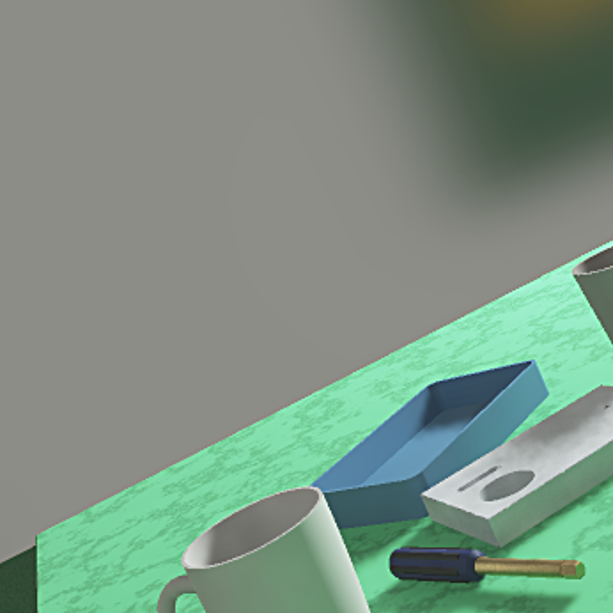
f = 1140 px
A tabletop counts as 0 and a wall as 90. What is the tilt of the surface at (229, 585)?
89°.
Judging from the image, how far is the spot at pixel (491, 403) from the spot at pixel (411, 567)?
21.0 centimetres.
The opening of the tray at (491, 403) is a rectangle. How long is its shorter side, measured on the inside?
11.0 centimetres.
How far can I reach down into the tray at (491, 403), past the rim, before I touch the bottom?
2.6 centimetres.
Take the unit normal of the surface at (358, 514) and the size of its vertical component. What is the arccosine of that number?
90°.
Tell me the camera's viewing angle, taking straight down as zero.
82°.
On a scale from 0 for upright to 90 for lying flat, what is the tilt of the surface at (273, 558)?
1°.
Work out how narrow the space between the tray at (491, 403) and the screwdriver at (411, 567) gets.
7.6 centimetres.
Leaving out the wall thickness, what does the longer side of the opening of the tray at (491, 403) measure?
19.2 centimetres.
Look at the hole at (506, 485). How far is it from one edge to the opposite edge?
3.8 centimetres.
